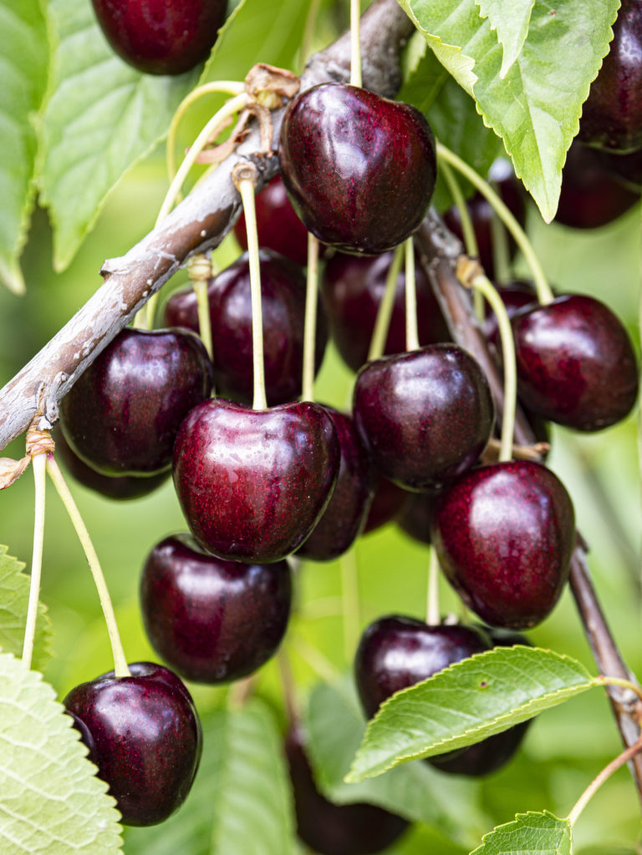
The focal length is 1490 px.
(1) Determine the distance from the cherry stem near (93,565) to the cherry near (356,167).
Options: 12.3cm | 21.0cm | 4.2cm | 7.2cm
Solution: 7.2cm
(2) In this picture, how far from the camera is the cherry stem near (93,565)?
Options: 36.4cm | 22.3cm
Solution: 22.3cm
(3) Tell me how far into the scene the dark red cherry near (254,477) sits, measured from the camera.
Options: 76.3cm | 142.2cm | 40.9cm | 22.0cm
Solution: 22.0cm
(4) Between the spot at (13,705) and the green leaf near (467,705), which is nearer the lens?
Options: the green leaf near (467,705) | the spot at (13,705)
Solution: the spot at (13,705)
(5) what depth is the spot at (75,114) at
Options: 14.3cm | 43.6cm | 20.8cm | 30.1cm
Solution: 30.1cm
(6) Which one is closer up, the spot at (41,104) or the spot at (333,129)?
Options: the spot at (333,129) | the spot at (41,104)
Solution: the spot at (333,129)
(7) In the actual world, the spot at (41,104) is how far from the green leaf near (467,705)?
Options: 15.7cm | 69.1cm | 145.1cm | 32.9cm
Solution: 15.7cm
(8) What depth would a depth sensor at the camera report for the cherry near (356,167)?
Options: 40.2cm | 22.3cm | 72.3cm
Solution: 22.3cm
